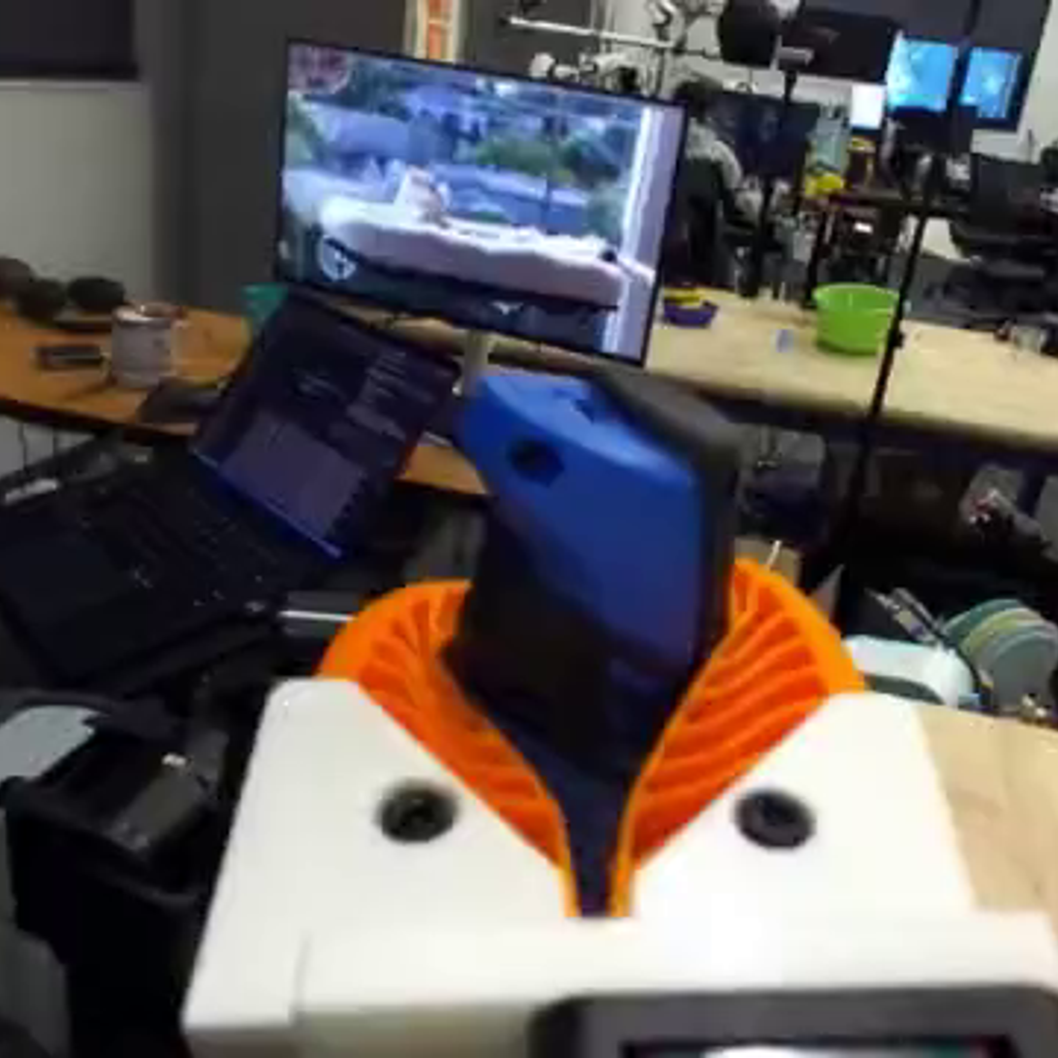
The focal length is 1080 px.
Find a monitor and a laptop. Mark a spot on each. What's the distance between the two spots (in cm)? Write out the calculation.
Monitor: at (477, 180), depth ≈ 156.8 cm
Laptop: at (151, 556), depth ≈ 93.8 cm
Gap in the image plane ≈ 57.5 cm
Depth gap = 156.8 - 93.8 = 63.0 cm
Total distance = √(gap in the image plane² + depth gap²) = √(57.5² + 63.0²) = 85.3 cm
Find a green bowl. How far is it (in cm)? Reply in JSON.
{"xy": [856, 307], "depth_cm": 258.9}
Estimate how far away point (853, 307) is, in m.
2.583
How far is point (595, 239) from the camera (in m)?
1.527
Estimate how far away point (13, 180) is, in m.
2.913
